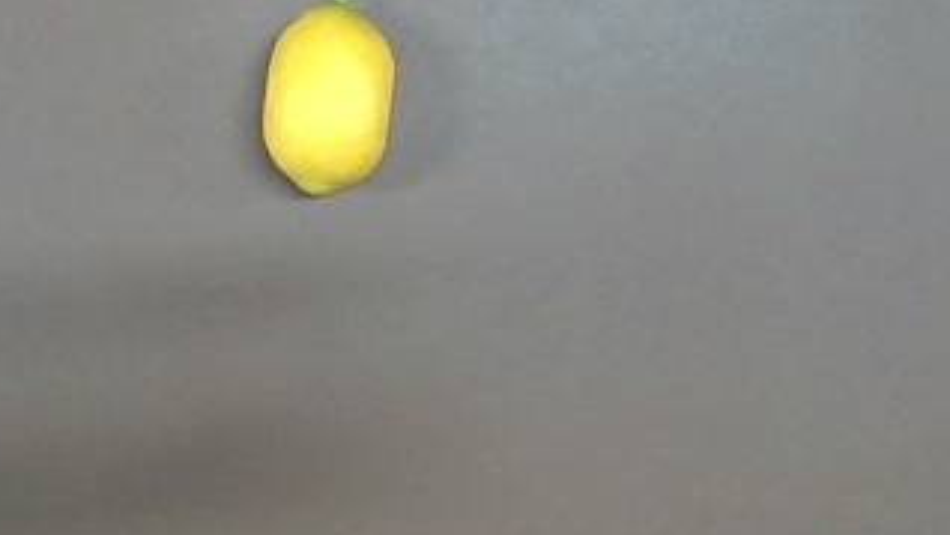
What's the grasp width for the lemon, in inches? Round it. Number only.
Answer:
2
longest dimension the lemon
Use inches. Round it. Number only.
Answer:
3
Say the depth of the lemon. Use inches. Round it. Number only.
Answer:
20
